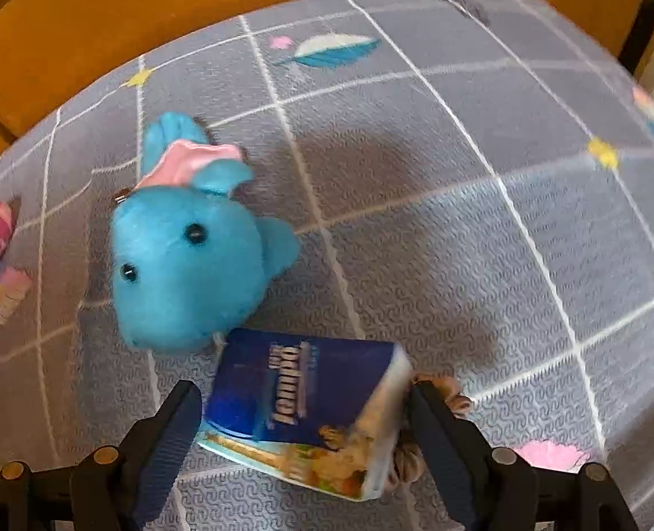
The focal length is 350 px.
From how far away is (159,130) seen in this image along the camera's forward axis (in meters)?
0.18

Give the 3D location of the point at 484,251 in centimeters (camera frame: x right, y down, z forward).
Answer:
(8.1, -0.8, 16.6)

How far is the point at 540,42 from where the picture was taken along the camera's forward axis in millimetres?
242

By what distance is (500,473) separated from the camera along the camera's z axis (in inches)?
2.44

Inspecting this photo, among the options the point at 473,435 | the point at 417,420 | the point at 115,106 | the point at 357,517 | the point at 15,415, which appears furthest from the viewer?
the point at 115,106

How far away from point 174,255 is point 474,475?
0.12 m

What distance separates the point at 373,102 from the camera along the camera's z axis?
0.21 metres

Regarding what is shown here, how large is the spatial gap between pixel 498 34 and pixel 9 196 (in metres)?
0.48

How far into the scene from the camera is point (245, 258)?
133 mm

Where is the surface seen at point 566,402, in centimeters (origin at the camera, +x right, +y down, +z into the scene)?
(11.8, 6.3, 13.1)

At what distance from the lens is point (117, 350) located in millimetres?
161

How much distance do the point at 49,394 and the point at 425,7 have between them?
1.451 ft

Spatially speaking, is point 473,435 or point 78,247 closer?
point 473,435

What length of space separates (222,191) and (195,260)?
39mm

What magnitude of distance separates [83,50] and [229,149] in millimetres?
274

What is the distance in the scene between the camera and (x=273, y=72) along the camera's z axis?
0.768 ft

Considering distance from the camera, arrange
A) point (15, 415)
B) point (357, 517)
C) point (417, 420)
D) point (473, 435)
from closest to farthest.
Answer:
point (473, 435)
point (417, 420)
point (357, 517)
point (15, 415)

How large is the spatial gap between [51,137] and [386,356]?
1.148ft

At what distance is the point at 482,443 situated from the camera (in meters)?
0.07

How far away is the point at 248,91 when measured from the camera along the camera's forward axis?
22.8 cm

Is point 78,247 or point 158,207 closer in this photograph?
point 158,207

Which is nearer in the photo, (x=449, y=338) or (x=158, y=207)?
(x=158, y=207)

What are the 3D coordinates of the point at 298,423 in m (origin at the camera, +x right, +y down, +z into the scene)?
(-0.009, 0.051, 0.104)
